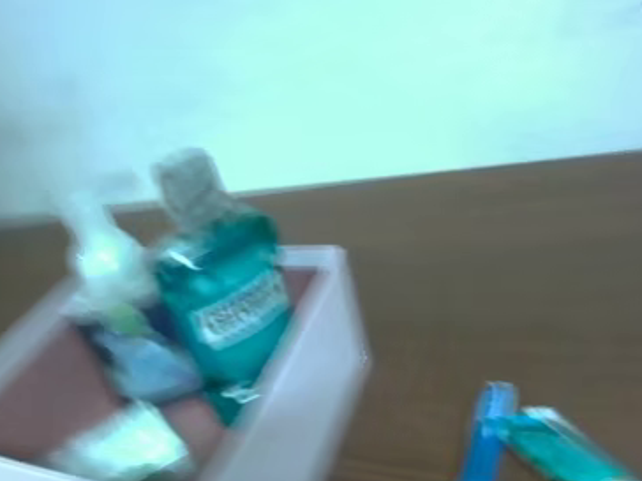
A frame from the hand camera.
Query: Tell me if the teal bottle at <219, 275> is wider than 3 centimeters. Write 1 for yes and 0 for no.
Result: 1
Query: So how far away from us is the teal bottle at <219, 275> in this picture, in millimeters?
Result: approximately 316 millimeters
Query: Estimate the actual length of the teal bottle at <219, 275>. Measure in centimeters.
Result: approximately 15.6 centimeters
